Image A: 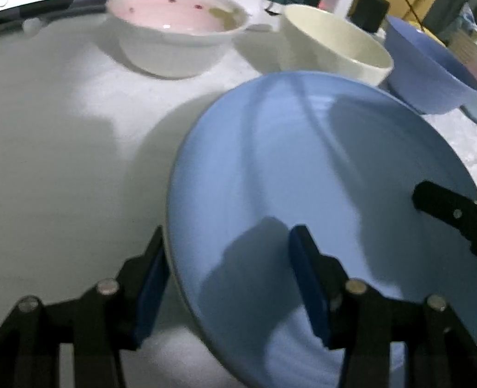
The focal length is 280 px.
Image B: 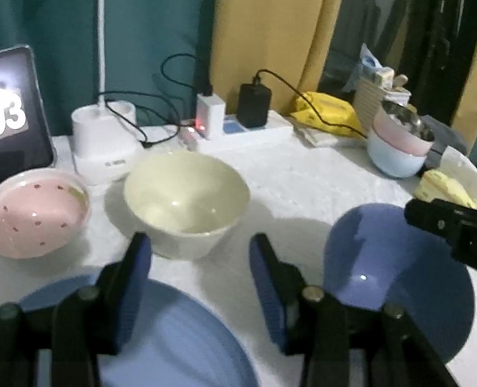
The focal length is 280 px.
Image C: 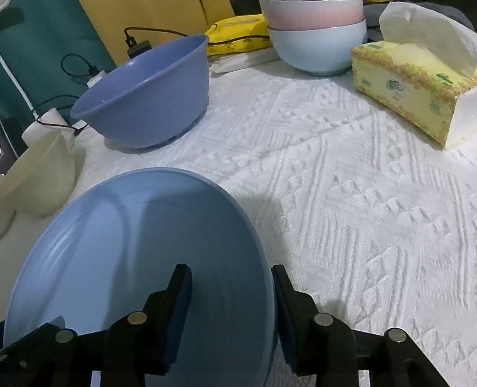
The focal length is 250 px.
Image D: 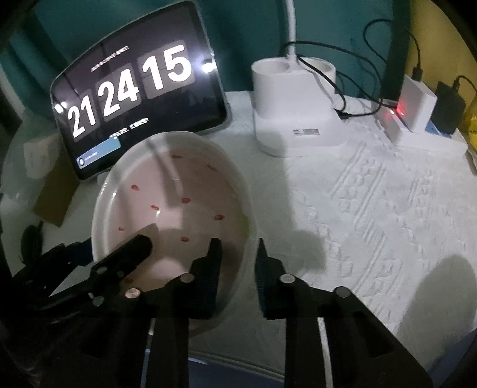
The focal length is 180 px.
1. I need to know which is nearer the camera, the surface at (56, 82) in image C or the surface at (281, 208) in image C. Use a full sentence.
Between the surface at (56, 82) in image C and the surface at (281, 208) in image C, the lens is nearest to the surface at (281, 208) in image C.
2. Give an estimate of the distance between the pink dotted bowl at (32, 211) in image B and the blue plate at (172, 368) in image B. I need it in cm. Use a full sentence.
The segment joining the pink dotted bowl at (32, 211) in image B and the blue plate at (172, 368) in image B has a length of 22 centimeters.
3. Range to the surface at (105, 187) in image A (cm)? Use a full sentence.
The surface at (105, 187) in image A lies at roughly 15 centimeters from the camera.
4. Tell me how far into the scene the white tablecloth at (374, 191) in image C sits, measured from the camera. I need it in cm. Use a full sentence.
The estimated depth of the white tablecloth at (374, 191) in image C from the camera is 15 centimeters.
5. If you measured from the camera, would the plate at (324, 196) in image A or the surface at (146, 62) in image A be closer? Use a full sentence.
Between the surface at (146, 62) in image A and the plate at (324, 196) in image A, the nearer to the camera turns out to be the plate at (324, 196) in image A.
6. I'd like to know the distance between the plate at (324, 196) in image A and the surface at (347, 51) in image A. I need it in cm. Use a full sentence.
The plate at (324, 196) in image A and the surface at (347, 51) in image A are 21 centimeters apart.
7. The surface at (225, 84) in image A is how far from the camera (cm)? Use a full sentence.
The camera sees the surface at (225, 84) in image A at a depth of 23 centimeters.
